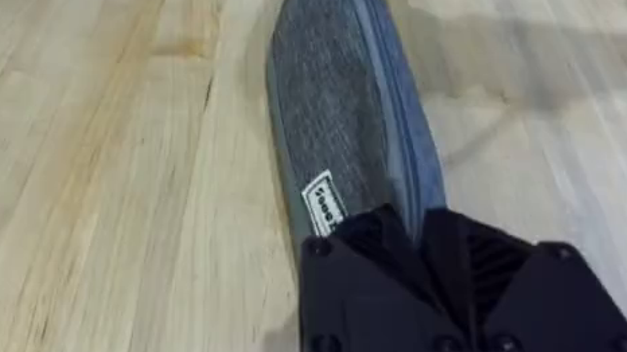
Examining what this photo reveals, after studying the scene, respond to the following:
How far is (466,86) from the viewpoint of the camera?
364 mm

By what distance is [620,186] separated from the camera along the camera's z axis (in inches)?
12.75

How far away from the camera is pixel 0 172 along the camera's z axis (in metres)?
0.271

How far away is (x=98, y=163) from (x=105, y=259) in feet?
0.213

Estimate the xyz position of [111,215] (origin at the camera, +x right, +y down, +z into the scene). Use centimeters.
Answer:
(-11.1, 2.2, 26.4)

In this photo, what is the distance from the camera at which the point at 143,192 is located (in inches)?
10.83

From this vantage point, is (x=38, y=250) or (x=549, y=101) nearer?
(x=38, y=250)

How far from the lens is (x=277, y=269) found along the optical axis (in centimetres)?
25.7

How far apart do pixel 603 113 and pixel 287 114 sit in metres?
0.249

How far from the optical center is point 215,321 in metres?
0.237

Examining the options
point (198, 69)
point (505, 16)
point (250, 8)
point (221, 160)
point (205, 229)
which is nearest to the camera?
point (205, 229)

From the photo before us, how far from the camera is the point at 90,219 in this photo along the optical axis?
26.1 centimetres

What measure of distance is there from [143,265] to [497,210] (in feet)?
0.676

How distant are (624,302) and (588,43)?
23.5 cm

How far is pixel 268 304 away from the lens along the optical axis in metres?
0.246

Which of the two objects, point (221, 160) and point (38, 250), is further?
point (221, 160)

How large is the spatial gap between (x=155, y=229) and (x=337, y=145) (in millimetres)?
113

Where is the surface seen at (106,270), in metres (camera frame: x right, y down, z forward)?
(-0.105, 0.048, 0.245)

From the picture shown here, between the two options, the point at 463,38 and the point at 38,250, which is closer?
the point at 38,250

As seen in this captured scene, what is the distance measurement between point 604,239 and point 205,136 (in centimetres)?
24.7

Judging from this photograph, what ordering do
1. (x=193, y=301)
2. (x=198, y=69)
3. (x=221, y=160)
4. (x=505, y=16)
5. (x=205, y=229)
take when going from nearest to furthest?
(x=193, y=301) < (x=205, y=229) < (x=221, y=160) < (x=198, y=69) < (x=505, y=16)

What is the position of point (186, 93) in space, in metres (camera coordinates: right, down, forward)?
(-0.085, -0.055, 0.325)

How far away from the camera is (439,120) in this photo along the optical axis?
1.116ft
